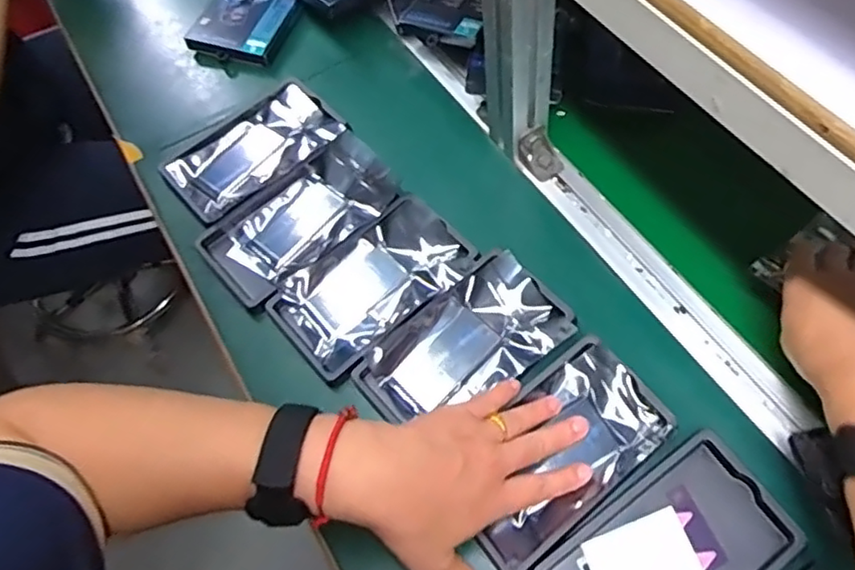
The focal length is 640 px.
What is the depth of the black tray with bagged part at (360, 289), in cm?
52.9
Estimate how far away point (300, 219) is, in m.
0.560
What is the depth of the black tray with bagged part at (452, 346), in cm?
49.8
